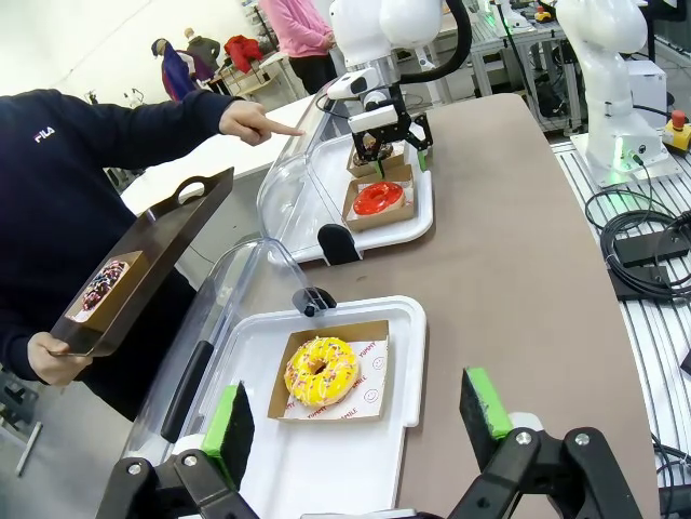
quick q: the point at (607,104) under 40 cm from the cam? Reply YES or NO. NO
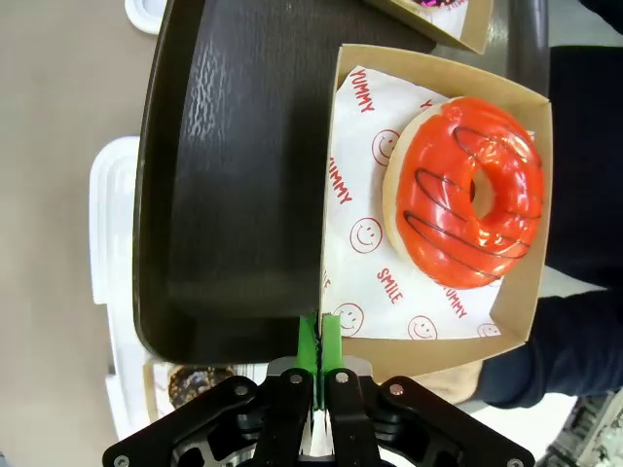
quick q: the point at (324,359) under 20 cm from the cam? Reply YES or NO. YES
